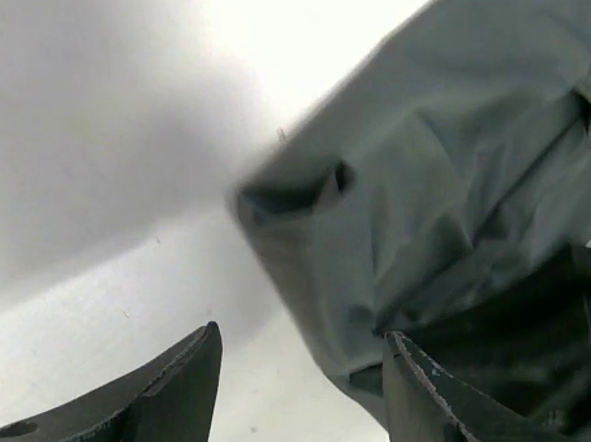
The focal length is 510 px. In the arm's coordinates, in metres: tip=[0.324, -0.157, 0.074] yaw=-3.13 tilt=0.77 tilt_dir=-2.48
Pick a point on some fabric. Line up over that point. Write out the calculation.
Fabric: pixel (466, 156)
Going straight down, the gripper lands at: (202, 267)
Error right in the image ≈ 0.145 m
Error up in the image ≈ 0.026 m
Image right, in the arm's axes = (cos(yaw), sin(yaw)) = (cos(-3.13), sin(-3.13)) = (-1.000, -0.012)
Image up, in the arm's axes = (-sin(yaw), cos(yaw)) = (0.012, -1.000)
Move = error right · image right + error up · image up = 0.145 · (-1.000, -0.012) + 0.026 · (0.012, -1.000) = (-0.145, -0.028) m
Target = tip + move = (0.324, -0.157) + (-0.145, -0.028) = (0.179, -0.185) m
Distance to move = √((-0.145)² + (-0.028)²) = 0.148 m
Lined up to begin with (within 0.02 m)? 0.148 ≥ 0.02, so no
